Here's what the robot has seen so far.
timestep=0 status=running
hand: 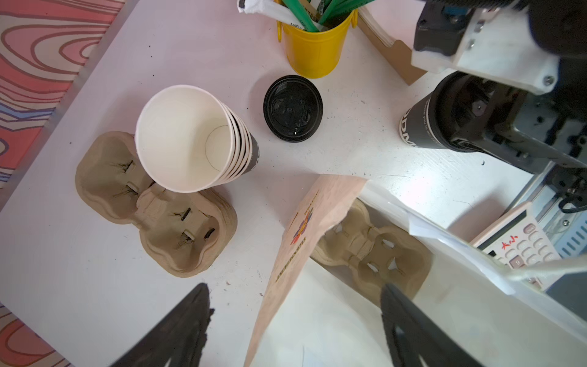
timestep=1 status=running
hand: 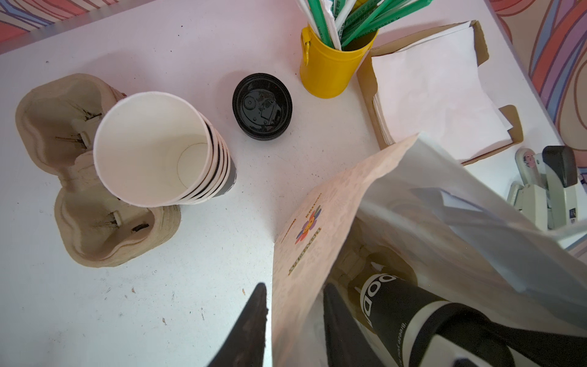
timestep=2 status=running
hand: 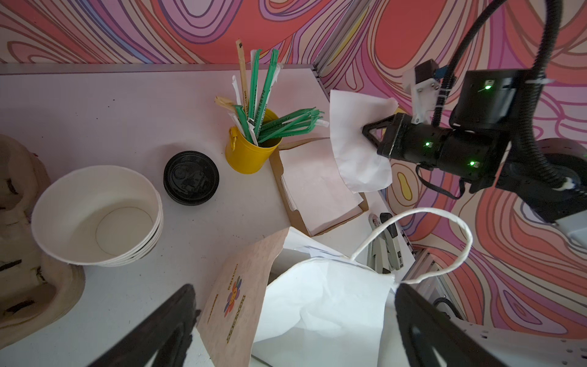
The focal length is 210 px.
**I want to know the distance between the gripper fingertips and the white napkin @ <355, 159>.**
31.0 cm.

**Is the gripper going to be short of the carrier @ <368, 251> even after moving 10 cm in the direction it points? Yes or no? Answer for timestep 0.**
Yes.

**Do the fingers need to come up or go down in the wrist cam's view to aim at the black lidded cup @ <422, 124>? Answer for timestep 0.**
Up.

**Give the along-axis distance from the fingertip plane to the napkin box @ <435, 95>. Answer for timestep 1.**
30.9 cm.

